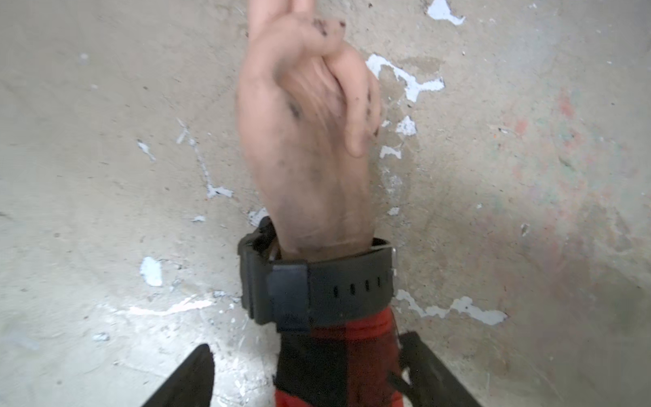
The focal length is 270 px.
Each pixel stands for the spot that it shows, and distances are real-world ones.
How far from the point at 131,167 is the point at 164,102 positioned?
45mm

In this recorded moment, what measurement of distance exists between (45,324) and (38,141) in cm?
10.2

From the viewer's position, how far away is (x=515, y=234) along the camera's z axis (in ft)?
0.69

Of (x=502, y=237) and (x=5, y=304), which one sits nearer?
(x=5, y=304)

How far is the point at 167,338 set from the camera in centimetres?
15.7

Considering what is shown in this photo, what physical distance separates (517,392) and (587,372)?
5.8 centimetres

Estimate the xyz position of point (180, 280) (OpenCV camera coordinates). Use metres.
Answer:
(-0.090, 0.044, 0.162)

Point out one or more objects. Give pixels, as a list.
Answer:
- black watch (317, 286)
- red-and-black plaid sleeve (335, 382)

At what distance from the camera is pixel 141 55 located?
0.17 metres

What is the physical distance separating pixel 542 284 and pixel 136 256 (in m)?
0.28

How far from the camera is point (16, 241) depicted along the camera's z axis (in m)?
0.15

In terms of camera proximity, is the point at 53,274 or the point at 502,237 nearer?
the point at 53,274

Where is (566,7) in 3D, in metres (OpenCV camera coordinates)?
(0.206, -0.157, 0.247)

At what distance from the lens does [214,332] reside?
0.532 feet

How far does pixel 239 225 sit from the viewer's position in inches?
6.80

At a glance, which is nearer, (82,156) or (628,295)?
(82,156)

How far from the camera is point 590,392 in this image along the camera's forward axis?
0.20 meters

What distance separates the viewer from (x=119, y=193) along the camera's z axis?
0.16 metres
